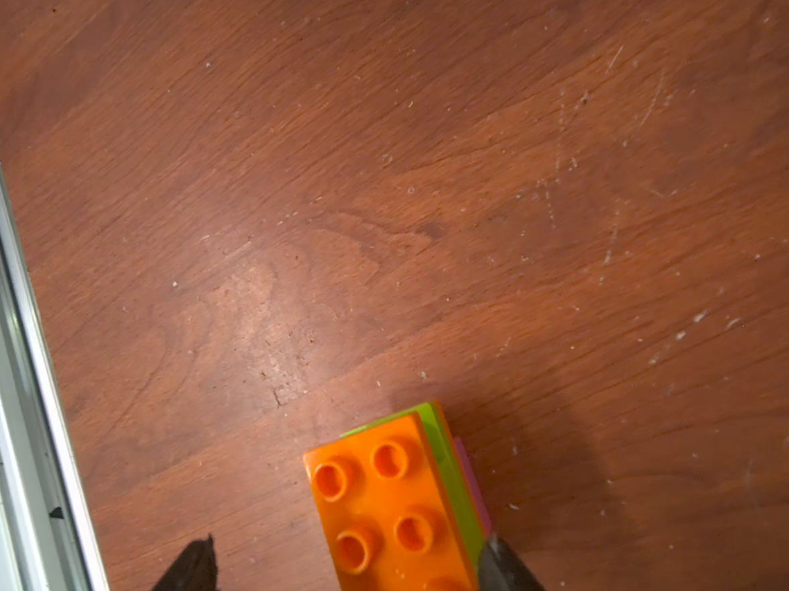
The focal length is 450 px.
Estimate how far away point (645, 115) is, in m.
0.157
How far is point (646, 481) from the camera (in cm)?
14.9
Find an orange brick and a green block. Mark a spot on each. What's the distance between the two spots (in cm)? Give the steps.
Orange brick: pixel (408, 584), depth ≈ 10.4 cm
Green block: pixel (466, 537), depth ≈ 10.7 cm
Offset in the image plane ≈ 1.7 cm
Depth offset = 10.7 - 10.4 = 0.3 cm
Total distance = sqrt(offset in the image plane^2 + depth offset^2) = sqrt(1.7^2 + 0.3^2) = 1.7 cm
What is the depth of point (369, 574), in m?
0.107
